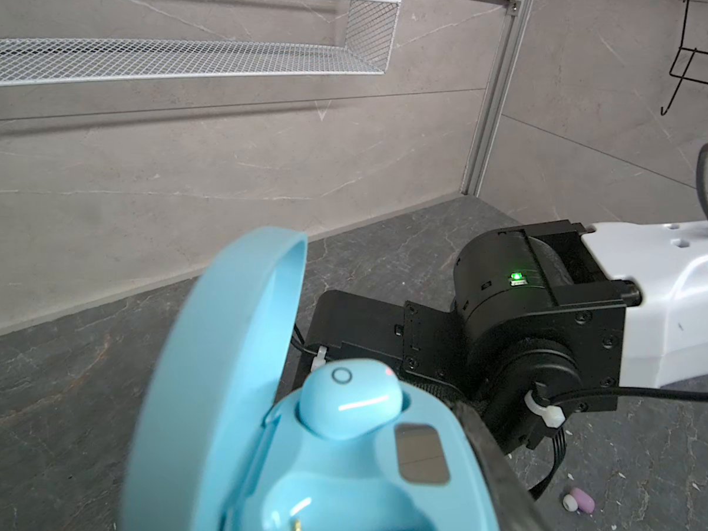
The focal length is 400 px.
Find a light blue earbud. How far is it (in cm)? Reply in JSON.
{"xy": [349, 395], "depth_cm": 7.8}
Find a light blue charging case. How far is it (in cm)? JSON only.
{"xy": [310, 507], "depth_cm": 6.1}
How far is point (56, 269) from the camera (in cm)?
49.3
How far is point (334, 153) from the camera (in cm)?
69.4
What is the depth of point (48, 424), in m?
0.380
